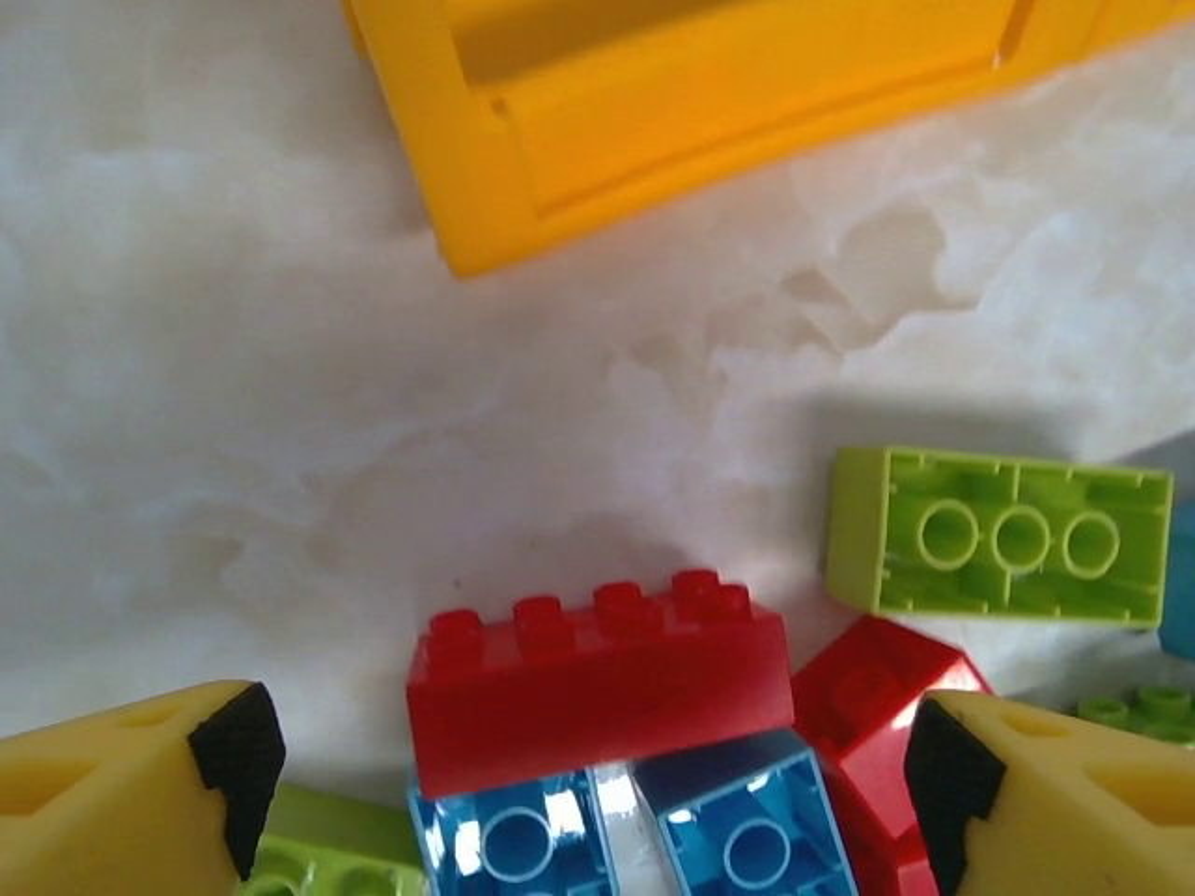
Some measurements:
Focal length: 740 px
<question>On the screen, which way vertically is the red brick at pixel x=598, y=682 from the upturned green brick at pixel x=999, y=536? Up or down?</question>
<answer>down</answer>
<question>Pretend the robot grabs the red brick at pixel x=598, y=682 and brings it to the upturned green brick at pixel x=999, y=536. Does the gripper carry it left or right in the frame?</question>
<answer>right</answer>
